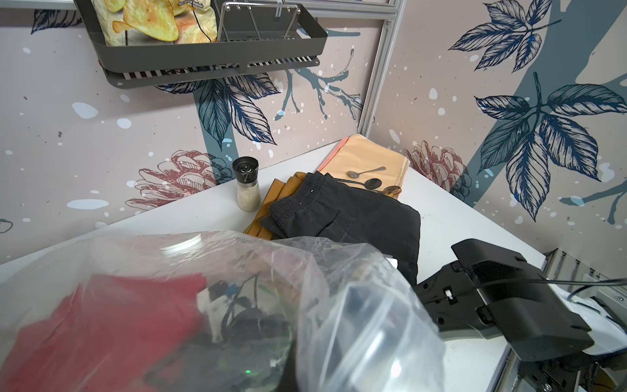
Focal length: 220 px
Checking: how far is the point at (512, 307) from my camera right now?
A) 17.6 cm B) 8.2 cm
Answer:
A
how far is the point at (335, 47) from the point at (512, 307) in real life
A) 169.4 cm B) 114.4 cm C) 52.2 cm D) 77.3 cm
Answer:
D
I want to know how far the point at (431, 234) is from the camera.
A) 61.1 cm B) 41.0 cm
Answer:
A
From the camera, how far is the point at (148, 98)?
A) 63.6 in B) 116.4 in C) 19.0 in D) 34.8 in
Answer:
C
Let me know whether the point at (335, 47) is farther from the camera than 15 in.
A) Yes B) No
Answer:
A
